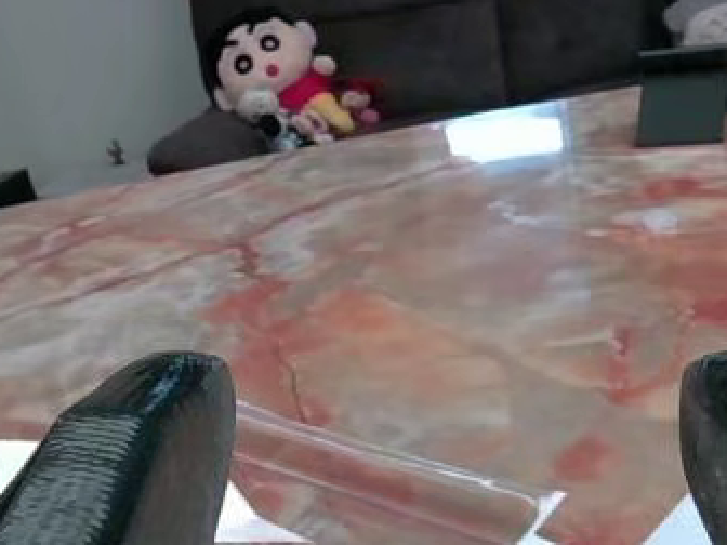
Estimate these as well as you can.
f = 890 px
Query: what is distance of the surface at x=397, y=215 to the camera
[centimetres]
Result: 64.4 cm
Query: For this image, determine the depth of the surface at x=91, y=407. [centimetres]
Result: 8.0 cm
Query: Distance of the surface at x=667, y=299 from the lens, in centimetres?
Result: 42.1 cm
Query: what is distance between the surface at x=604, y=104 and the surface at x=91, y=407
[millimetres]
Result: 803 mm
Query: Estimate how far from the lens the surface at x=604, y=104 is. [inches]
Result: 32.4 in
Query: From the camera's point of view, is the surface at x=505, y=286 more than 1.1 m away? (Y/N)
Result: N
